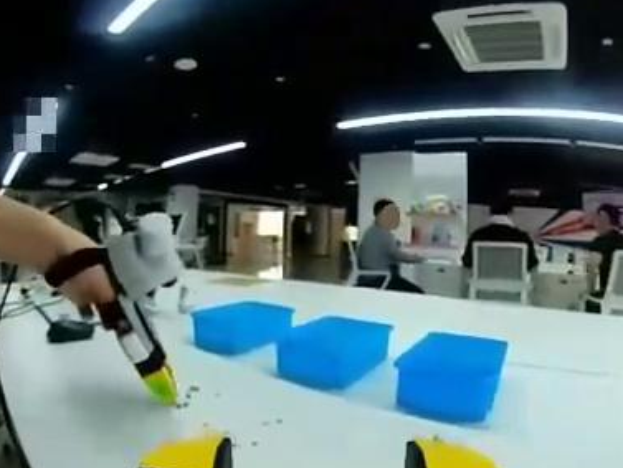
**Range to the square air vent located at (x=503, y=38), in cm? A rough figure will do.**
Somewhere near 195 centimeters.

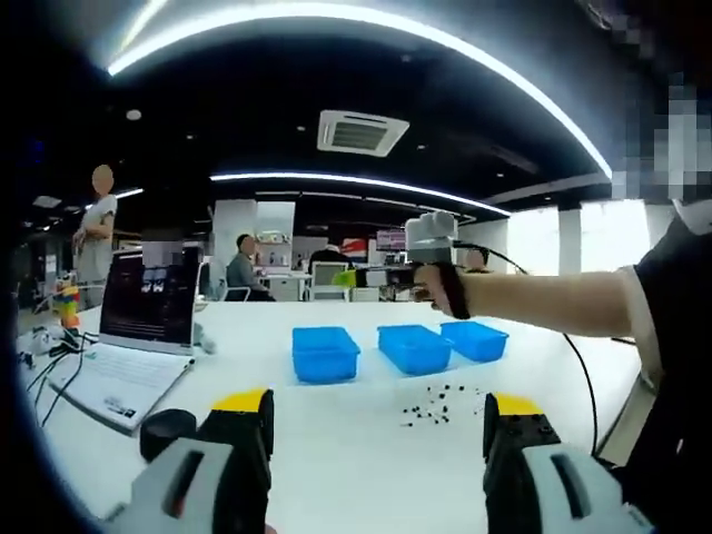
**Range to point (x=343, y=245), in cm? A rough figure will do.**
Somewhere near 507 centimeters.

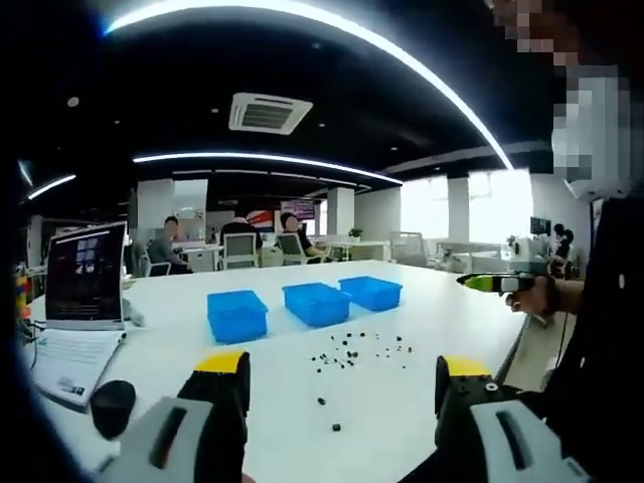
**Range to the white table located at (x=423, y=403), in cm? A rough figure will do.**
Somewhere near 20 centimeters.

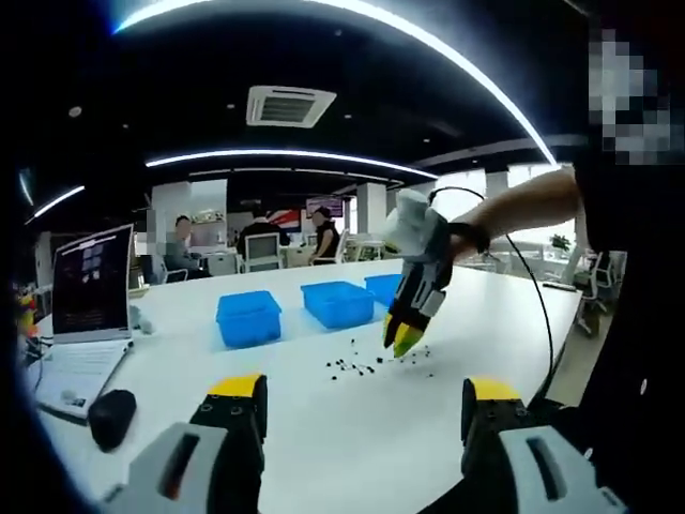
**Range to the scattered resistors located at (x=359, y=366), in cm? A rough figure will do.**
Somewhere near 30 centimeters.

